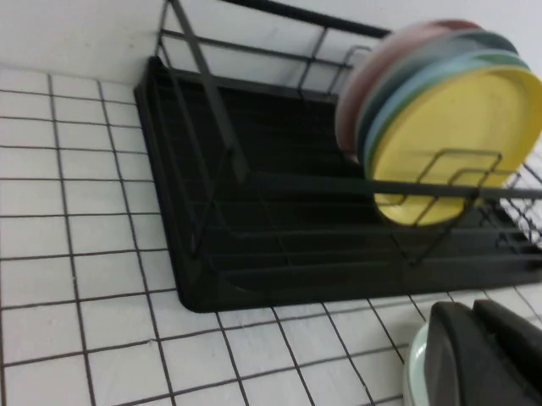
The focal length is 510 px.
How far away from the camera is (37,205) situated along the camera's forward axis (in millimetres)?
413

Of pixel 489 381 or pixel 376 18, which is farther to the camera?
pixel 376 18

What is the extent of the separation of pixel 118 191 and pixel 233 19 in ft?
0.79

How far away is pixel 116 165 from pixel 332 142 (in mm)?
265

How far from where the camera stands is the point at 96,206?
0.44m

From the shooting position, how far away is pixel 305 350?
0.41 metres

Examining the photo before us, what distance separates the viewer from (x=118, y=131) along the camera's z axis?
1.689 feet

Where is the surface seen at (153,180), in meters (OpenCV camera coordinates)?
(-0.113, -0.026, 0.489)

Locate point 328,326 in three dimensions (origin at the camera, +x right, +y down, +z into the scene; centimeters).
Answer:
(4.6, 10.0, 42.9)

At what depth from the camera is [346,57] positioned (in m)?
0.66

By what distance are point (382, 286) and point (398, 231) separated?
74 millimetres

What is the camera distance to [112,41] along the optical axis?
1.762ft

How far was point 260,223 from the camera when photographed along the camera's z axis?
0.47 metres

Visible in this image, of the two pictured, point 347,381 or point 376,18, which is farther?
point 376,18

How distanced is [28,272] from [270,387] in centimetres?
19.1

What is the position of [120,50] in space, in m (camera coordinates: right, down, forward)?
(-0.160, -0.166, 0.546)

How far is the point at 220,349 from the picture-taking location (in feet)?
1.25

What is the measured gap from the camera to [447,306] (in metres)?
0.11

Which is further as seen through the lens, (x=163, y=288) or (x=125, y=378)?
(x=163, y=288)

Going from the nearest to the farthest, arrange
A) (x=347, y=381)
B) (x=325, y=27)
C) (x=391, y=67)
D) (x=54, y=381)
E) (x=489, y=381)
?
(x=489, y=381)
(x=54, y=381)
(x=347, y=381)
(x=391, y=67)
(x=325, y=27)

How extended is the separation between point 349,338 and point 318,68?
0.37m

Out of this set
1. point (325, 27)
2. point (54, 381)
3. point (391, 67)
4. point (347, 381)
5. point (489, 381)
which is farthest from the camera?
point (325, 27)

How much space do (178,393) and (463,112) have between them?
36.4 cm
